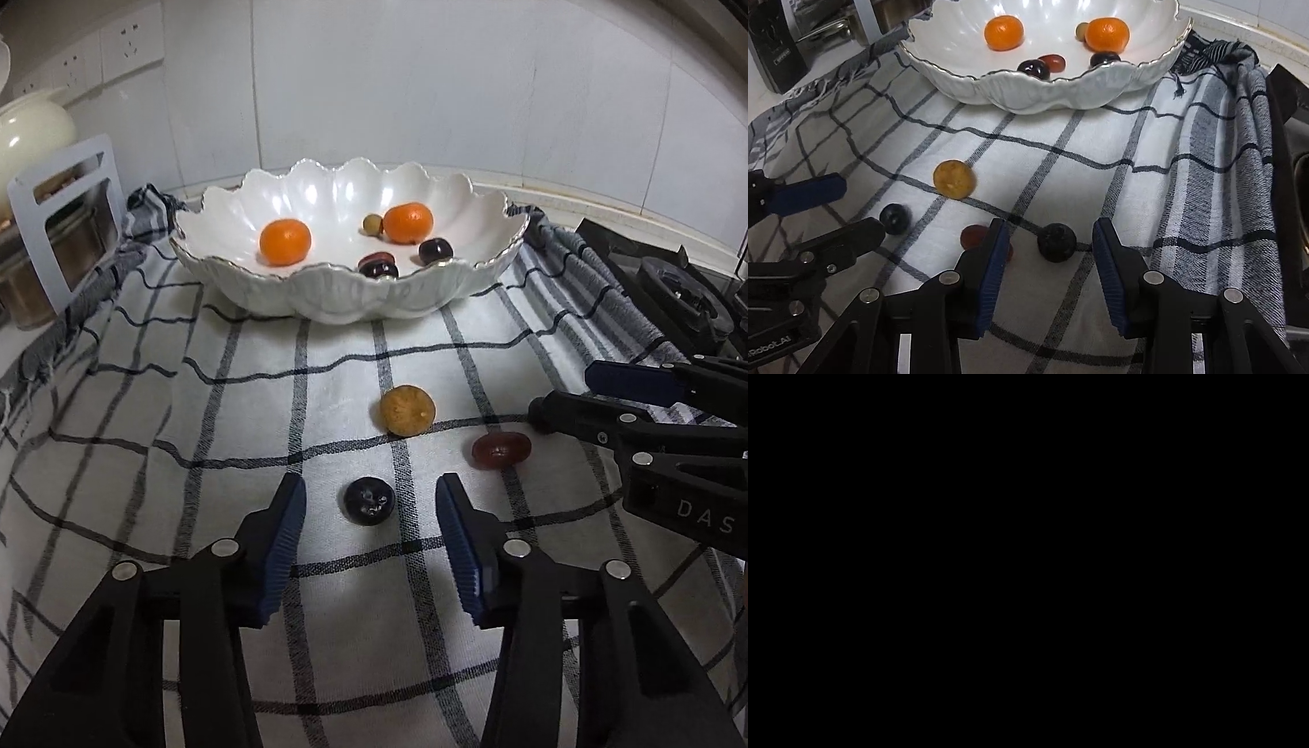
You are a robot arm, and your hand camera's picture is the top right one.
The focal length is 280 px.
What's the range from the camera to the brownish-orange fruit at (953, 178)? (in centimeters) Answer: 16.8 centimeters
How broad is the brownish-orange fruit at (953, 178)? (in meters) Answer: 0.029 meters
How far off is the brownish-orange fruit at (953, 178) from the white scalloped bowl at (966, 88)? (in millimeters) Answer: 62 millimeters
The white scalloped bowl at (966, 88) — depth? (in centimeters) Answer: 18.1 centimeters
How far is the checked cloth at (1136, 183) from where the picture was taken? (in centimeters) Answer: 17.5 centimeters
